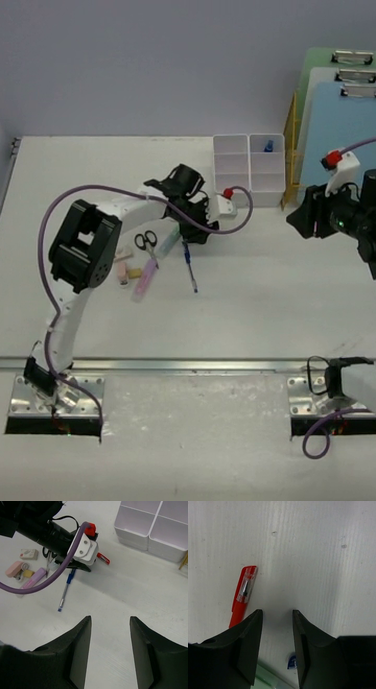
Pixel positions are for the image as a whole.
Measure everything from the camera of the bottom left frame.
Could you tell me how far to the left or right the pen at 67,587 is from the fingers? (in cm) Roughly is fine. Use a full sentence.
Compared with the fingertips, the pen at 67,587 sits off to the side by 13 cm left.
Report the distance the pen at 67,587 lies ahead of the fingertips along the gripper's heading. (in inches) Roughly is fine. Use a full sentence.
In the pointing direction, the distance still to close between the jaws and the pen at 67,587 is 9 in.
